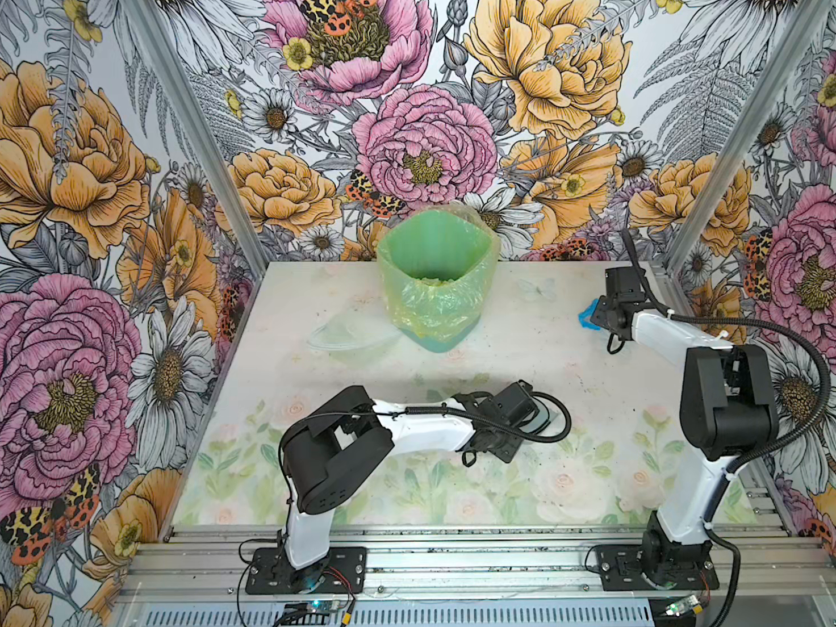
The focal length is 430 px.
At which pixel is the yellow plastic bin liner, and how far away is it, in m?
(438, 264), 1.073 m
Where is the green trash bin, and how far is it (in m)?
(438, 265), 1.072 m
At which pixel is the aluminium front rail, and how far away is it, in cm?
(414, 567), 76.4 cm
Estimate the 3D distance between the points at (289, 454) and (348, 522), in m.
0.380
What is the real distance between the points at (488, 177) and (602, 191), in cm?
29.5
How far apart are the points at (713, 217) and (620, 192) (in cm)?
24.4
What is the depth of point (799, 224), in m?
0.837
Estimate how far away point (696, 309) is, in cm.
118.8
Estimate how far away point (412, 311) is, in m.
0.839
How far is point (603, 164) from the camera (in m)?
1.036
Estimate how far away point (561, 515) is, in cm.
81.6
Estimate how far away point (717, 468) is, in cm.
55.9
